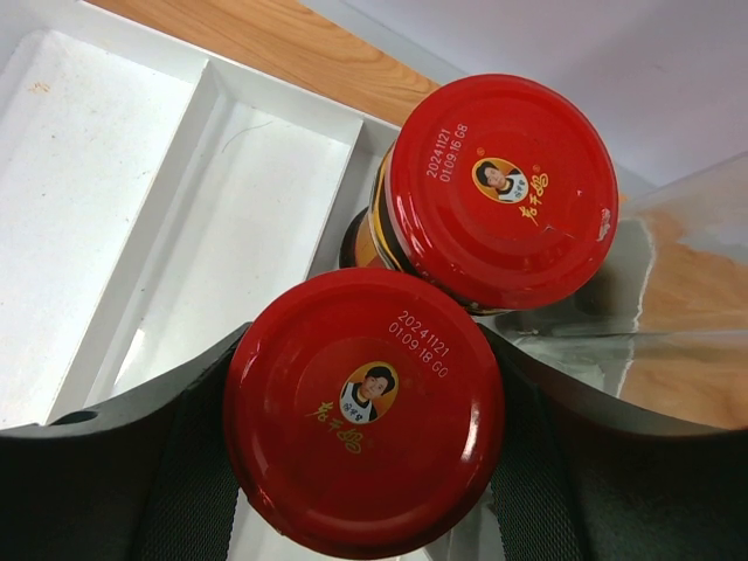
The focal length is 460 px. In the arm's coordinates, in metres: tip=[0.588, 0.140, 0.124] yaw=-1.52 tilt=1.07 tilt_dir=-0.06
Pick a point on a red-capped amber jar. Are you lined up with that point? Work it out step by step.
Red-capped amber jar: pixel (494, 205)
Where the gripper would land if lowered straight down: (365, 340)
Error right in the image ≈ 0.026 m
Error up in the image ≈ 0.032 m
Image right, in the arm's axes = (cos(yaw), sin(yaw)) = (cos(-1.52), sin(-1.52)) = (0.051, -0.999)
Image up, in the arm's axes = (-sin(yaw), cos(yaw)) = (0.999, 0.051)
Move = error right × image right + error up × image up = 0.026 × (0.051, -0.999) + 0.032 × (0.999, 0.051) = (0.033, -0.024) m
New position = tip + move = (0.588, 0.140) + (0.033, -0.024) = (0.621, 0.116) m
Distance to move = √(0.033² + (-0.024)²) = 0.041 m
Lined up (within 0.02 m)? 0.041 ≥ 0.02, so no
